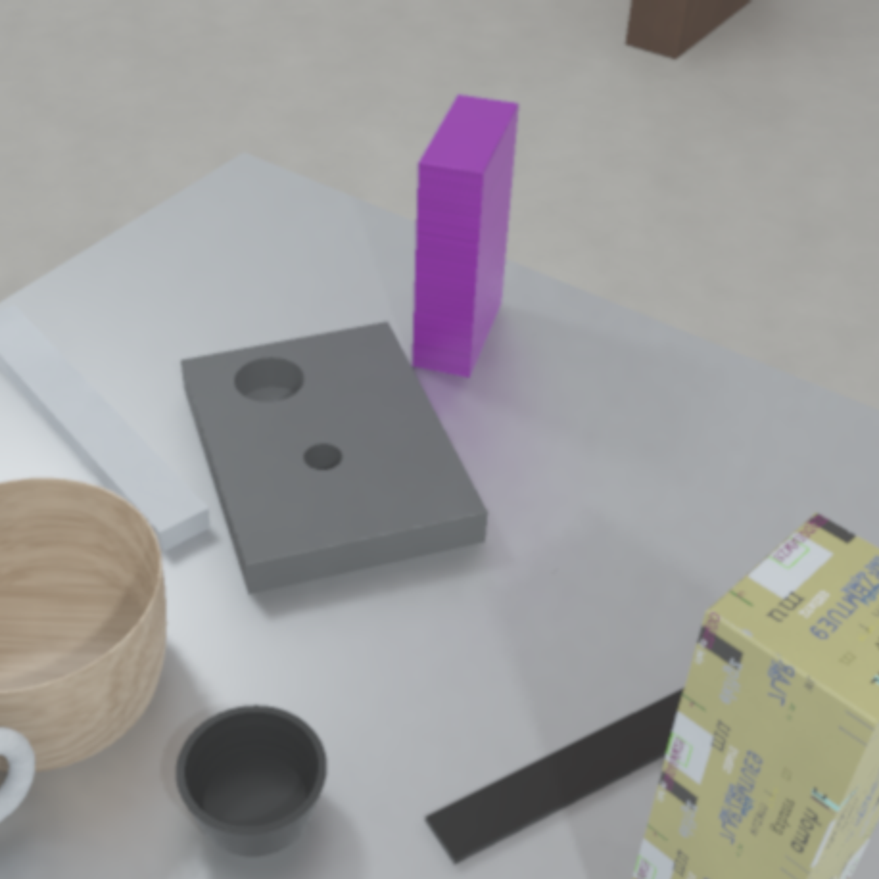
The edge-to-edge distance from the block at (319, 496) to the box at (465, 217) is 0.8 centimeters.
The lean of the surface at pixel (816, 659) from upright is 90 deg.
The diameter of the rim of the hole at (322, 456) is 2.0 centimeters.
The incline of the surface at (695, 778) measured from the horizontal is 90 deg.
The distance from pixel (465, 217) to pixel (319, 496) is 16.3 centimeters.
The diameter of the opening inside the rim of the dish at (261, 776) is 5.4 centimeters.
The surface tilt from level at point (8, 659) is 0 deg.
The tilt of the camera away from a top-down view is 48 deg.
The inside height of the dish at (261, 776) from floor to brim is 2.4 centimeters.
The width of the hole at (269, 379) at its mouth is 3.8 centimeters.
